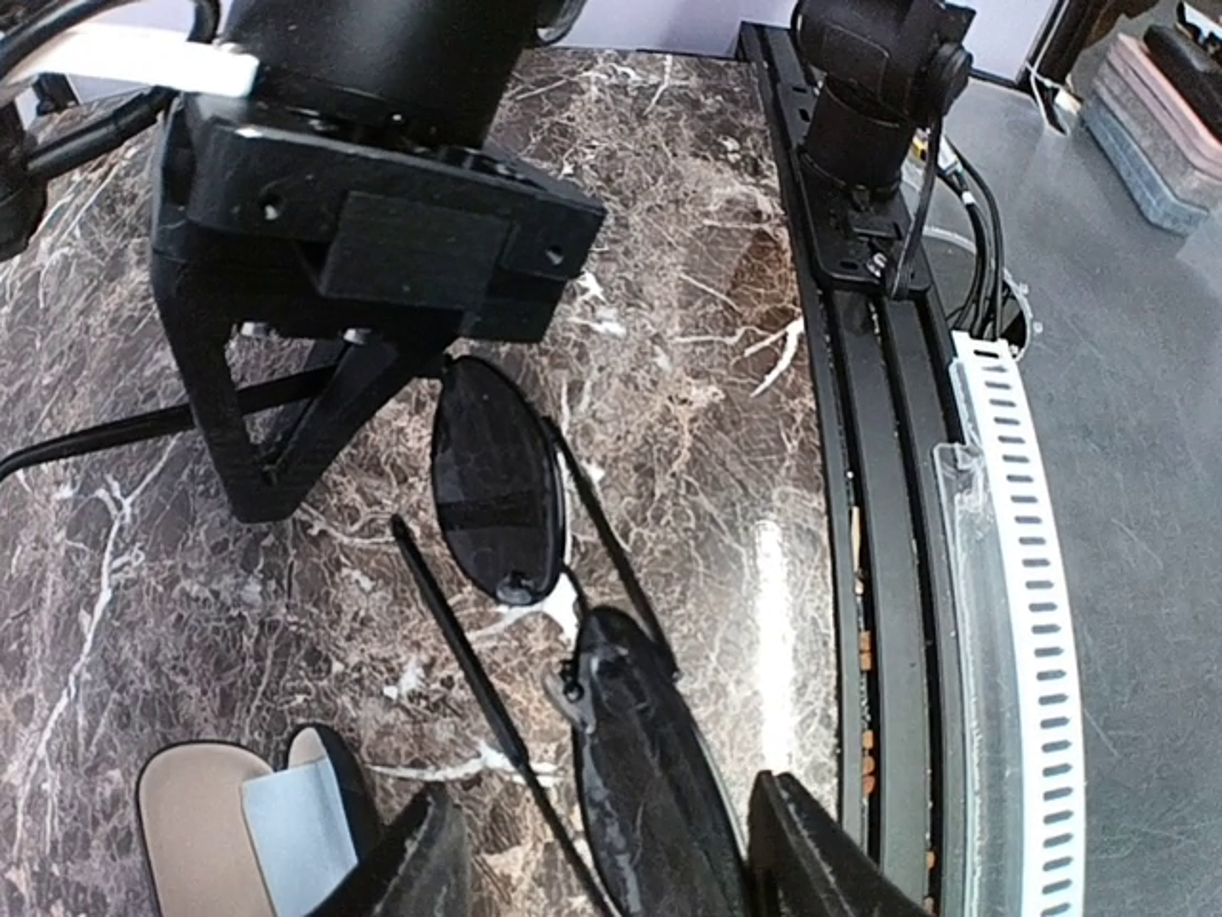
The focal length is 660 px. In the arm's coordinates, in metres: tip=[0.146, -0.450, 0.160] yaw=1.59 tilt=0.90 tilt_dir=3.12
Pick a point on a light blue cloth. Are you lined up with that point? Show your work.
Light blue cloth: pixel (294, 807)
Spot straight below the gripper: (610, 808)
Error right in the picture: about -0.109 m
Error up in the picture: about -0.012 m
Picture right, in the arm's axes = (cos(yaw), sin(yaw)) = (cos(1.59), sin(1.59)) = (-0.019, 1.000)
Picture up, in the arm's axes = (-sin(yaw), cos(yaw)) = (-1.000, -0.019)
Move = error right * picture right + error up * picture up = -0.109 * (-0.019, 1.000) + (-0.012) * (-1.000, -0.019) = (0.014, -0.109) m
New position = tip + move = (0.146, -0.450) + (0.014, -0.109) = (0.160, -0.559) m
Length of the move = sqrt(0.014^2 + (-0.109)^2) = 0.110 m
Lined up (within 0.02 m)? 0.110 >= 0.02, so no
